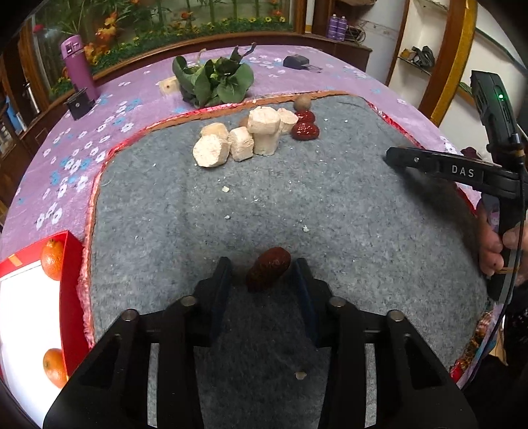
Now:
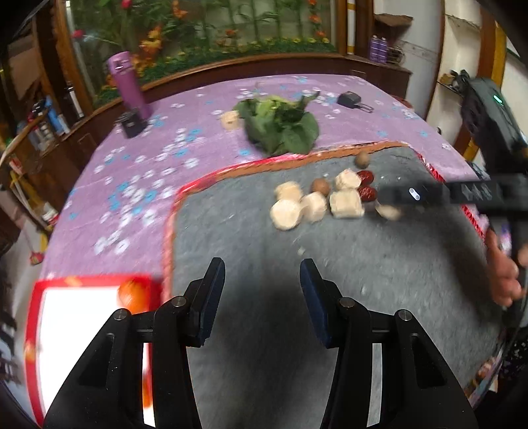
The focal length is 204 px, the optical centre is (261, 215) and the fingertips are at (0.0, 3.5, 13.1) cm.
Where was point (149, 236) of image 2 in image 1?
[80, 200]
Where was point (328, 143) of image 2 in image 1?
[265, 93]
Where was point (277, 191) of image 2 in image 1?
[201, 133]
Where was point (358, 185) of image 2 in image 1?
[295, 123]
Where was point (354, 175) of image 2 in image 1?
[290, 113]
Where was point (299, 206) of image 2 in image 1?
[222, 140]
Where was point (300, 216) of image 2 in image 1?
[224, 153]
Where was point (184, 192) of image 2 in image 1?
[113, 151]
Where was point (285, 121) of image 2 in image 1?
[221, 76]
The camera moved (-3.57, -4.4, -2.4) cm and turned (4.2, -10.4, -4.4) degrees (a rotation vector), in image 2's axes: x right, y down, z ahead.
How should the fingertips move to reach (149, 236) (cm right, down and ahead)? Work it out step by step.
In image 1: (80, 200)
Lens distortion: too large to triangulate
Depth by eye ≈ 22.4 cm
Right of the camera ≈ -13.8 cm
Down from the camera ≈ 2.5 cm
Offset = (right, down, depth) − fingertips = (-13.8, 2.5, 22.4) − (0.0, 3.5, 13.1) = (-13.8, -1.0, 9.3) cm
If I closed now, would that point be between the fingertips? no
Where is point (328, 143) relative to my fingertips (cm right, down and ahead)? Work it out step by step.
In image 1: (265, 93)
Lens distortion: too large to triangulate
Depth by eye ≈ 28.9 cm
Right of the camera ≈ 10.3 cm
Down from the camera ≈ -11.1 cm
Offset = (right, down, depth) − fingertips = (10.3, -11.1, 28.9) − (0.0, 3.5, 13.1) = (10.3, -14.6, 15.8) cm
If I closed now, would that point be between the fingertips? no
